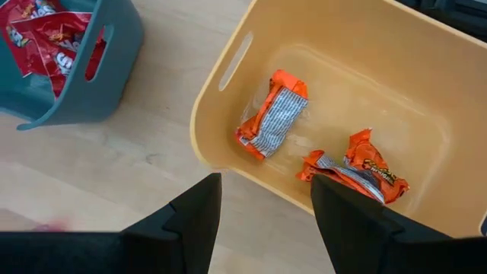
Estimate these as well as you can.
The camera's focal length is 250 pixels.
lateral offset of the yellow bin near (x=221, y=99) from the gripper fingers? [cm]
That's 3 cm to the left.

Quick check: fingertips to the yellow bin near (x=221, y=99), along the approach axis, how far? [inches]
3 in or so.

